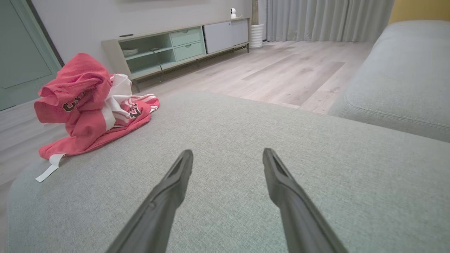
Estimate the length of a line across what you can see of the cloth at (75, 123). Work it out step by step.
Physical span: about 22.4 cm
Endpoints: (42, 157), (125, 75)
Apparent span = sqrt((125 - 42)^2 + (157 - 75)^2) = 117 px
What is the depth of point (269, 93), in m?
1.354
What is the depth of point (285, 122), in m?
0.298
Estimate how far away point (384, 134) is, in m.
0.244
